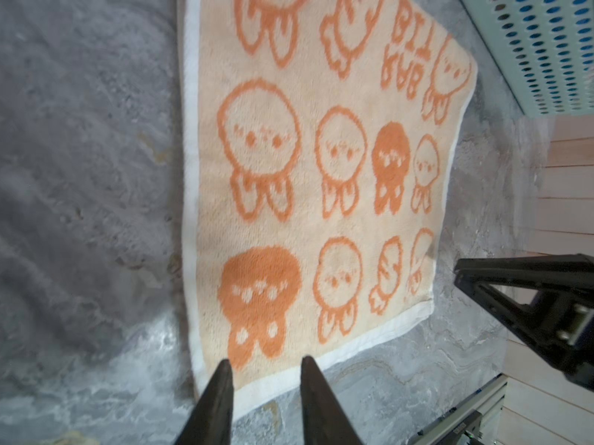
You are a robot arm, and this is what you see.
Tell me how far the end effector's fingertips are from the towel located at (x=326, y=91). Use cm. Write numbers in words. fifteen centimetres
